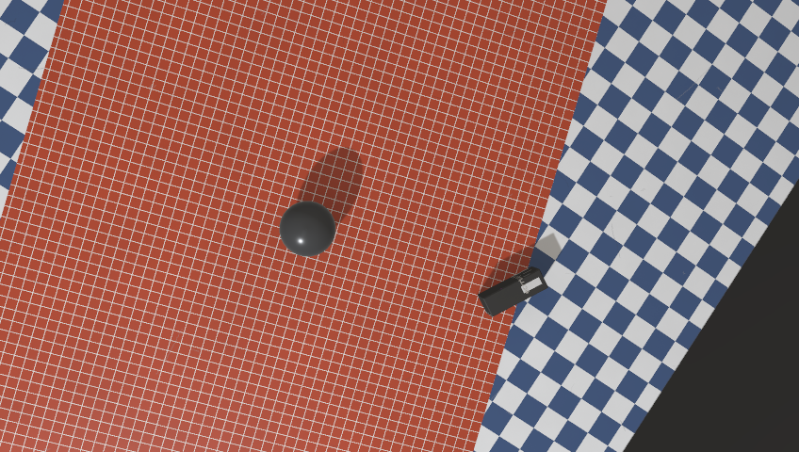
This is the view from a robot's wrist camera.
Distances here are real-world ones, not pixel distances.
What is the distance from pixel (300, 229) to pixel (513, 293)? about 6.9 in
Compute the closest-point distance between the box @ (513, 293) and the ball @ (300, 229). about 5.0 in
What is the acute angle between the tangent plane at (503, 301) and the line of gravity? about 90 deg
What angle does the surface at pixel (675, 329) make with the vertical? about 90 deg
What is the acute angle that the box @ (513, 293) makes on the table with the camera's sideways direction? about 27 deg
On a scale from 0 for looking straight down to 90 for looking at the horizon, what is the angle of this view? about 5 deg
